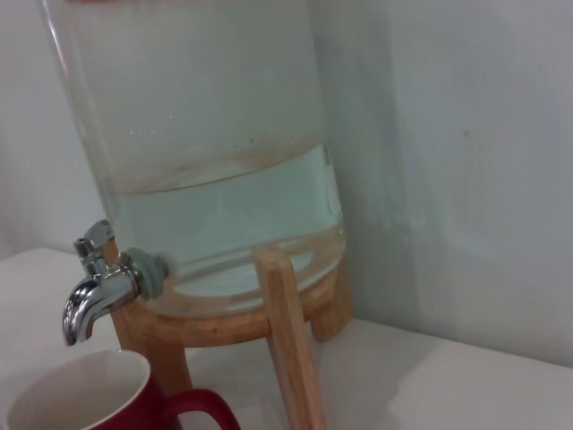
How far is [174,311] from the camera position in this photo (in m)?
0.324

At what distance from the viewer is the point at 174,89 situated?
287 mm

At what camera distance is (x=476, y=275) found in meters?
0.403

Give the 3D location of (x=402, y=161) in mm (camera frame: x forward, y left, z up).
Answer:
(406, -82, 42)

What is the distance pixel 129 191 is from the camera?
12.08 inches

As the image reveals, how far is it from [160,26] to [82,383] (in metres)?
0.212

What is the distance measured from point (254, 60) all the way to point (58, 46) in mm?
109

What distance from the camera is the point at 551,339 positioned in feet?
1.266

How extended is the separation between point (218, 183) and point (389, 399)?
7.87 inches

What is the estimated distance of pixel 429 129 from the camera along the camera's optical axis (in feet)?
1.255

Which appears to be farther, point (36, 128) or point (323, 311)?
point (36, 128)

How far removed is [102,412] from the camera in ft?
1.085

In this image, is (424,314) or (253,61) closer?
(253,61)

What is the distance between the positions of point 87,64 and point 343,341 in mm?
295

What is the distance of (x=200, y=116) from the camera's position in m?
0.292

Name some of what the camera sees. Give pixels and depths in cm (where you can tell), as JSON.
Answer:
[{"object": "red cup", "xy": [90, 398], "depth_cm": 33.0}, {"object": "chrome faucet", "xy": [94, 296], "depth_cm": 30.2}, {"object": "glass dispenser jar", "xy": [216, 179]}]

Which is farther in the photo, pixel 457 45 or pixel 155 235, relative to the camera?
pixel 457 45

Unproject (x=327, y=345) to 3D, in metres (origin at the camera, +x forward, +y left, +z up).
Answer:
(0.461, -0.029, -0.108)
